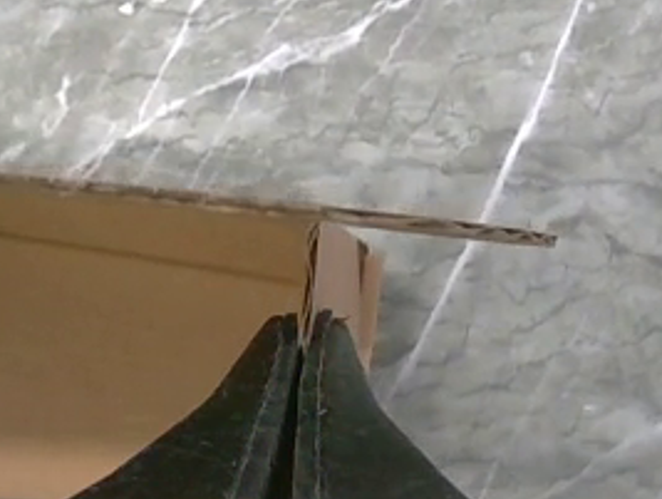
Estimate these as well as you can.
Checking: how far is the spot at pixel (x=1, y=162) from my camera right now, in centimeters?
About 28.6cm.
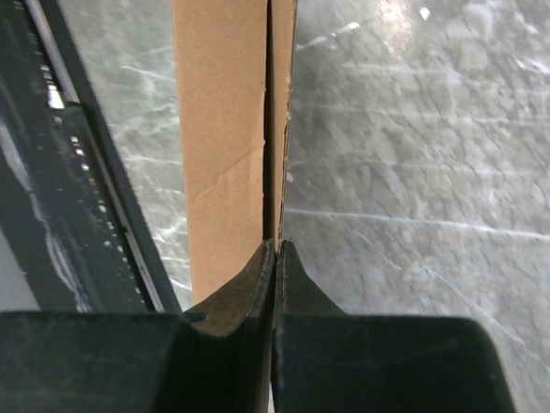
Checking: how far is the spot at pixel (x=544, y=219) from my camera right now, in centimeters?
About 24.3cm.
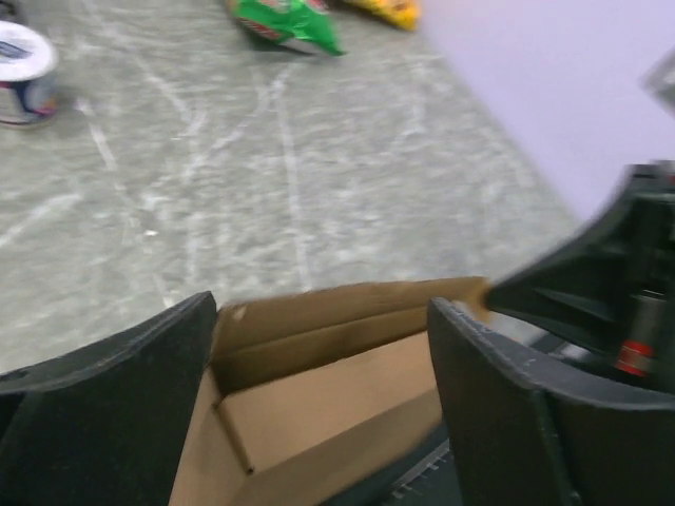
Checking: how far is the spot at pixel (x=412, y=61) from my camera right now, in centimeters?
About 70.9cm.
